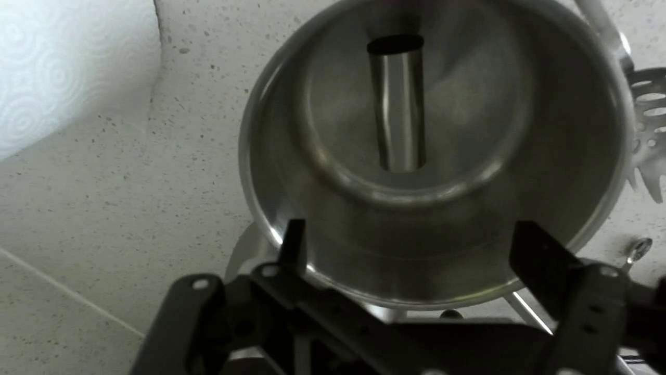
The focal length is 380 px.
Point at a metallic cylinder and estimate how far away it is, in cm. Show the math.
Pixel: (399, 115)
Edge pixels: (395, 34), (397, 172)
Size in the image = sqrt((397 - 395)^2 + (172 - 34)^2) = 138 px
Actual size: about 8.5 cm
Depth = focal length * actual size / size in the image = 380 * 8.5 / 138 = 23.4 cm
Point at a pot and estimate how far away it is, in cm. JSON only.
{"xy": [566, 135], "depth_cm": 20.2}
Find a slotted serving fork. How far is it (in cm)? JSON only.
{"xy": [648, 155], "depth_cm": 24.5}
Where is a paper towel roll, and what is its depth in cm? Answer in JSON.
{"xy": [67, 63], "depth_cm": 18.3}
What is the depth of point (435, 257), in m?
0.256
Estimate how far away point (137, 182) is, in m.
0.323
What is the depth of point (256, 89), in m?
0.158
